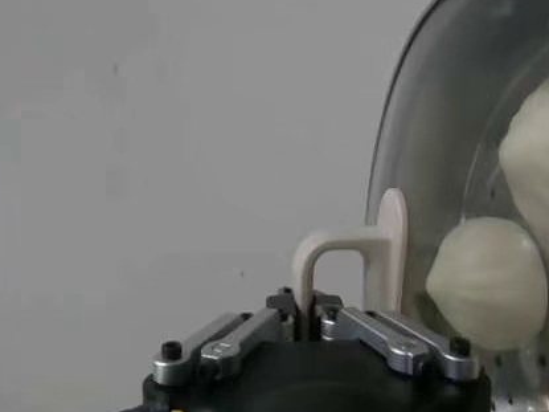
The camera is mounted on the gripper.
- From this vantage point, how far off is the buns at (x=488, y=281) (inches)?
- Approximately 9.5 in
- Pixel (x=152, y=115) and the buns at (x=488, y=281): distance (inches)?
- Approximately 14.6 in
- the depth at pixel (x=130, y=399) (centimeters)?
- Approximately 52.0 cm
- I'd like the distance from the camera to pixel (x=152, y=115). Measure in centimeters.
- Approximately 47.4 cm
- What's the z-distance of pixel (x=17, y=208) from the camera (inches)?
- Approximately 19.4 in
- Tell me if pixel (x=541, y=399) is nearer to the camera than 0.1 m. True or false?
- False
